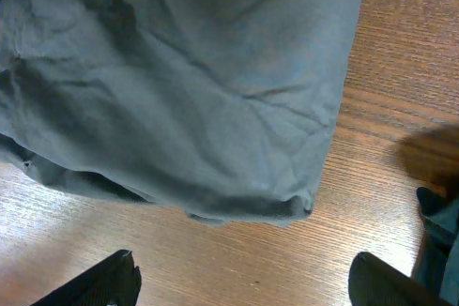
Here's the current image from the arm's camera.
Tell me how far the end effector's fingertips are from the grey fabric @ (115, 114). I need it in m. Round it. 0.17 m
